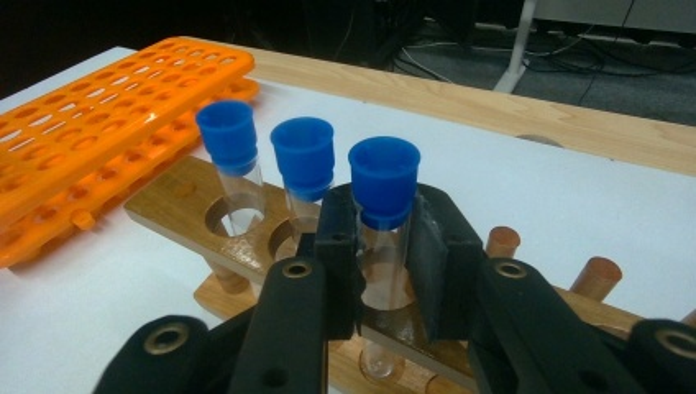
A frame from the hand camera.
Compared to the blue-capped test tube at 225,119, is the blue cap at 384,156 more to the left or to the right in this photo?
Right
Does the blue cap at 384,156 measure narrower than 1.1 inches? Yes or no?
Yes
